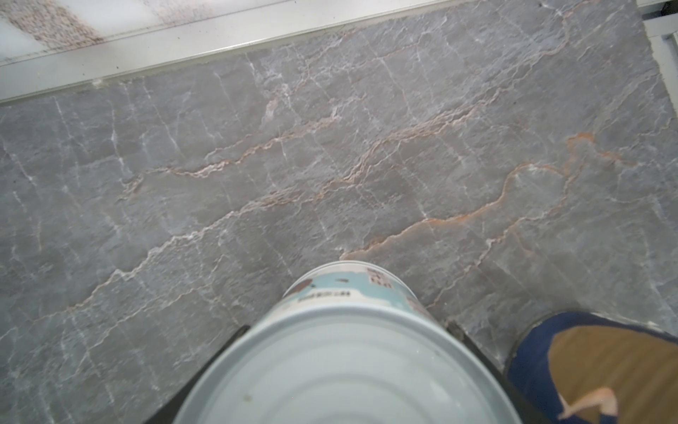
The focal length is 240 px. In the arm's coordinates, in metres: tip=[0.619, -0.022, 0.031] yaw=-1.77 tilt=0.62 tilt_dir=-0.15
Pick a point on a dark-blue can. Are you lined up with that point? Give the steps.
Dark-blue can: at (605, 366)
Going straight down, the gripper lands at: (346, 327)
Offset right in the picture: about 0.087 m
Offset up in the picture: about -0.003 m
Picture right, in the arm's axes = (cos(yaw), sin(yaw)) = (cos(-1.77), sin(-1.77)) = (-0.198, -0.980)
Picture up, in the arm's axes = (-sin(yaw), cos(yaw)) = (0.980, -0.198)
Move = offset right * picture right + offset up * picture up = 0.087 * (-0.198, -0.980) + (-0.003) * (0.980, -0.198) = (-0.020, -0.085) m
New position = tip + move = (0.619, -0.022) + (-0.020, -0.085) = (0.599, -0.107) m
Distance to move = sqrt((-0.020)^2 + (-0.085)^2) = 0.087 m
Lined up (within 0.02 m)? 0.087 >= 0.02, so no
